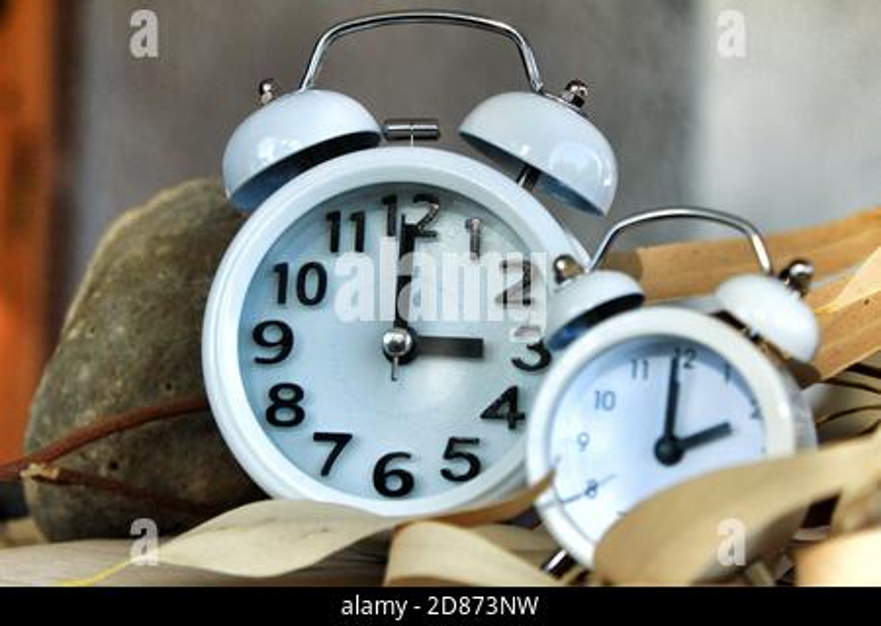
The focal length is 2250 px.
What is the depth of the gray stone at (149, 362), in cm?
74.5
